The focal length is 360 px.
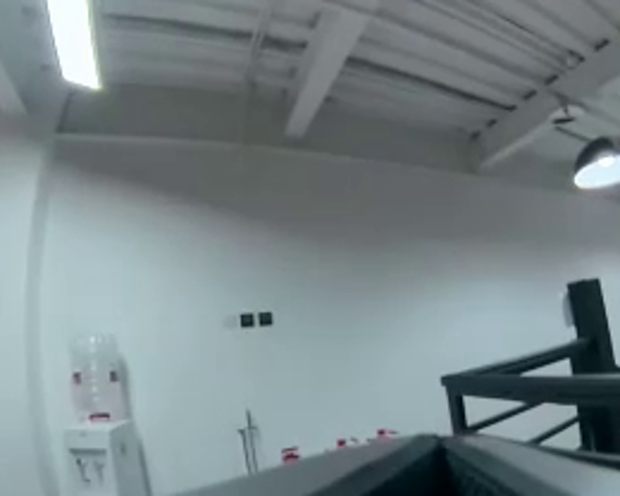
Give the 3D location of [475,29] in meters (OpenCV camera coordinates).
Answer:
(0.876, -1.302, 1.770)

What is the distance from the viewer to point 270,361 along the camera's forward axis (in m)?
2.159

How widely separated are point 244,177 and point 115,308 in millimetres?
1087

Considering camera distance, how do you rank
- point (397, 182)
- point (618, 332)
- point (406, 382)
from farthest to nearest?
point (618, 332) > point (397, 182) > point (406, 382)

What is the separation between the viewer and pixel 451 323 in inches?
100.64

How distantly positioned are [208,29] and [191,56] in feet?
0.740

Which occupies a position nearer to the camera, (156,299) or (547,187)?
(156,299)

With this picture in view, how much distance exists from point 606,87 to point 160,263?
2.953 m

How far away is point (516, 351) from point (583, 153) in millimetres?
1821

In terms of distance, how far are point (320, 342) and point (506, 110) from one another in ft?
7.618

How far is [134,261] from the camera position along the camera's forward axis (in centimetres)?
208.8

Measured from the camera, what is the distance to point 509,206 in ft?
10.070

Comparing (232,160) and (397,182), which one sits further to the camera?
(397,182)

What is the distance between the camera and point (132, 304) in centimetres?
202.9

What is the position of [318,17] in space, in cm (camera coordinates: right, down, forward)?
(-1.5, -122.9, 180.4)

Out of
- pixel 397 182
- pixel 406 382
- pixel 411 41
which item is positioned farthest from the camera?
pixel 397 182

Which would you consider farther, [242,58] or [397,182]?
[397,182]

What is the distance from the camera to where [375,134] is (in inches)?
107.63

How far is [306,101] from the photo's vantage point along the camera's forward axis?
210.2cm

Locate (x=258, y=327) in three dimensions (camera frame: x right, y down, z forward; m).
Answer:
(-0.317, 0.474, 2.195)

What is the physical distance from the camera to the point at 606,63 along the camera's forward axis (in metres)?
1.636

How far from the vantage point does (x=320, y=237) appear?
244.5 centimetres

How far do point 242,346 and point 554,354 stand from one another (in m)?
1.702
